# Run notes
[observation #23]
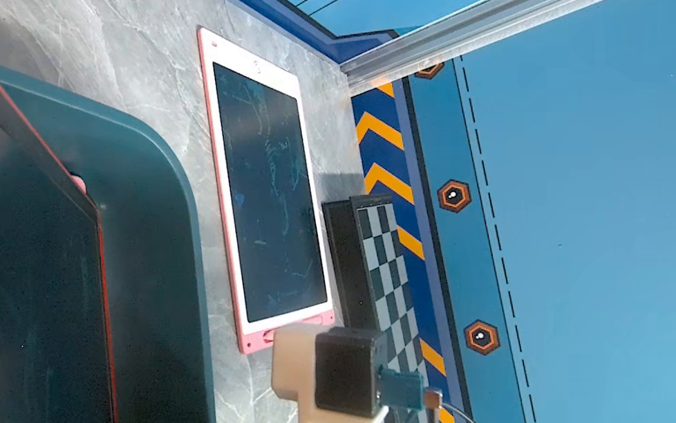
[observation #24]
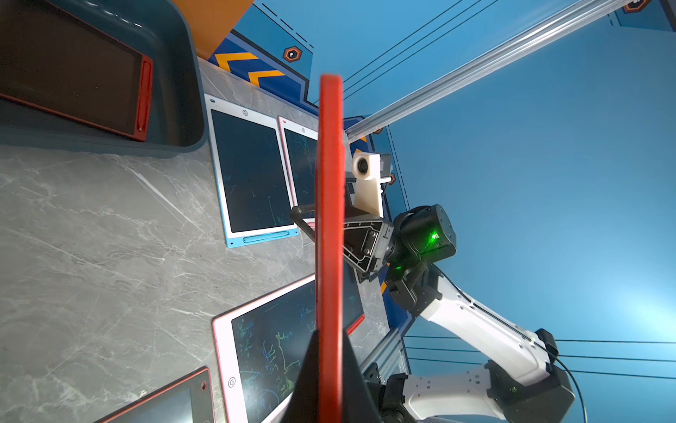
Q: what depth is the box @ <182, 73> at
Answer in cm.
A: 39.0 centimeters
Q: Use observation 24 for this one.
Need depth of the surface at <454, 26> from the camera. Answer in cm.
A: 58.0 centimeters
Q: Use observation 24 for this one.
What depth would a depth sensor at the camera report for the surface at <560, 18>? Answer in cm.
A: 61.2 centimeters
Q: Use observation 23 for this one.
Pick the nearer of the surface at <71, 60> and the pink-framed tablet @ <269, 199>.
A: the surface at <71, 60>
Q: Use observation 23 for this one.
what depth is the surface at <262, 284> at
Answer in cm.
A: 43.9 centimeters
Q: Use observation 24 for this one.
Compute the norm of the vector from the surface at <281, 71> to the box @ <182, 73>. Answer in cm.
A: 26.3 centimeters
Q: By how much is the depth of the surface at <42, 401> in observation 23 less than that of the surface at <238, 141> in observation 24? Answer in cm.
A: 38.2 centimeters
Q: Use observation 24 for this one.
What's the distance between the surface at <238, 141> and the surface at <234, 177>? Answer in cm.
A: 8.0 centimeters
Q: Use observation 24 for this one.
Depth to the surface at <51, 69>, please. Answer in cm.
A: 28.5 centimeters
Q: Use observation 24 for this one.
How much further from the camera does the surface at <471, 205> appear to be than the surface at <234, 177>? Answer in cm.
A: 28.9 centimeters
